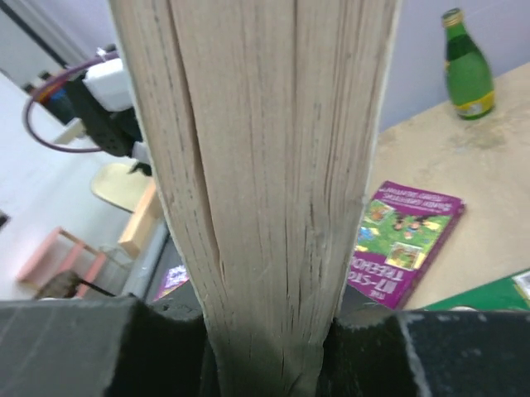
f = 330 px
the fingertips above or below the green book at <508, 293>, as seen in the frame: above
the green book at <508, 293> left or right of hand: right
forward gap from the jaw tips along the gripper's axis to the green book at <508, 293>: 7 centimetres
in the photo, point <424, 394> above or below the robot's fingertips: below
